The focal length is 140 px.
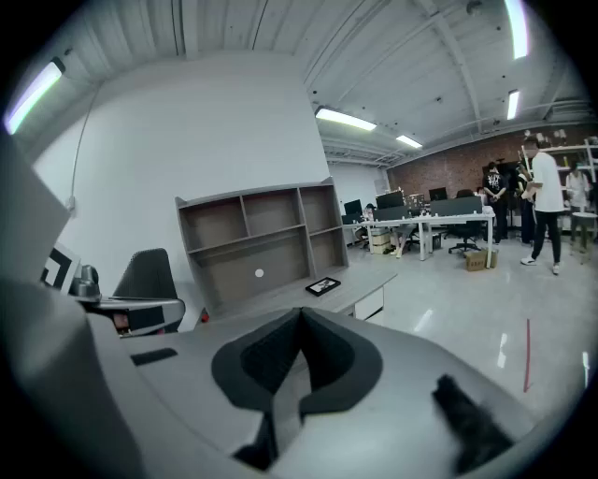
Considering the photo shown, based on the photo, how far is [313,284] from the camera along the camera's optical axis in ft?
2.429

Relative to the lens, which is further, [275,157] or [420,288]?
[420,288]

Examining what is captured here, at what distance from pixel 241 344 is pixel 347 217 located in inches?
153.18

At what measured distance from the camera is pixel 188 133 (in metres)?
0.597

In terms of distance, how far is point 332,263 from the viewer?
1016 millimetres

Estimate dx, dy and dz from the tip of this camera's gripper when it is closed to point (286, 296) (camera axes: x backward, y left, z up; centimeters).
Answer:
(-59.7, 7.4, -24.5)

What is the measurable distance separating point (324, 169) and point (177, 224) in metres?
1.014

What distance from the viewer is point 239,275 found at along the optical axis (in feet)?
2.517

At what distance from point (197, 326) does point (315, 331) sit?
731 millimetres

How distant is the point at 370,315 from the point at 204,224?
1.008 metres

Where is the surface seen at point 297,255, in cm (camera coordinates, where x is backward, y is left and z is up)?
(-90.9, 2.8, -10.9)

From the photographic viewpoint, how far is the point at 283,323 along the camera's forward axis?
0.082 meters

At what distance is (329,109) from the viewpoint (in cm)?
146.1

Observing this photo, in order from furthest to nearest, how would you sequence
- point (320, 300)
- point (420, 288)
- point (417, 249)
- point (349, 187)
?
point (349, 187) → point (417, 249) → point (420, 288) → point (320, 300)

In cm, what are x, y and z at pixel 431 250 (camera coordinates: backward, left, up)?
(-223.8, -259.2, -22.5)

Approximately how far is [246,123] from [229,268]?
0.920 meters

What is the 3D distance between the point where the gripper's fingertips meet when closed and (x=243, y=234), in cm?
74.4

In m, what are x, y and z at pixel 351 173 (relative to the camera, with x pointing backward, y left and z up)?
(-4.215, -1.624, 2.136)

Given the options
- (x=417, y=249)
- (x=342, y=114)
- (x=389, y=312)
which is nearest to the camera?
(x=389, y=312)

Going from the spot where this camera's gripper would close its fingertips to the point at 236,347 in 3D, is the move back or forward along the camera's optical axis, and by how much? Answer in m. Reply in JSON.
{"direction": "back", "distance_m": 0.055}

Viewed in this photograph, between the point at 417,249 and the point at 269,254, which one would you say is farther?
the point at 417,249

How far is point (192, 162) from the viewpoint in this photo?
0.631 meters

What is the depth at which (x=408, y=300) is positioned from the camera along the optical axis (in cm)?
129.6

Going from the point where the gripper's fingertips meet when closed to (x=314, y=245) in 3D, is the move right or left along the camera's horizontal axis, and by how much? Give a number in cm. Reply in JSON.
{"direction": "right", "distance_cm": 9.2}

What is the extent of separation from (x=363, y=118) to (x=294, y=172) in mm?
2691

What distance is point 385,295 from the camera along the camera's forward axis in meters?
1.553
